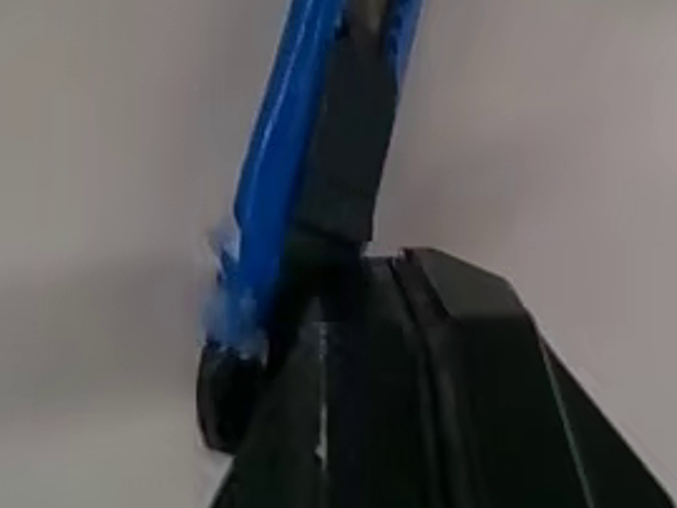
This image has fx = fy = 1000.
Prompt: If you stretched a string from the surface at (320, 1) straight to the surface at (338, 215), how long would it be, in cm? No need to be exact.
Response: About 2 centimetres.

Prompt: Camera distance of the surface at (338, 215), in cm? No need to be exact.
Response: It's roughly 9 centimetres from the lens.

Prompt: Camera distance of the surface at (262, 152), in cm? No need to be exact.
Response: Approximately 9 centimetres.

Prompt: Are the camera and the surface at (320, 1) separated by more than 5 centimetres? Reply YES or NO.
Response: YES

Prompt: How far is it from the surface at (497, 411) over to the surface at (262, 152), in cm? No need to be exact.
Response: The distance is about 4 centimetres.

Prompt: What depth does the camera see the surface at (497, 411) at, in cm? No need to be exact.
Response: Roughly 7 centimetres from the viewpoint.

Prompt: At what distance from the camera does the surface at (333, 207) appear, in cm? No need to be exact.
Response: 9 centimetres, roughly.

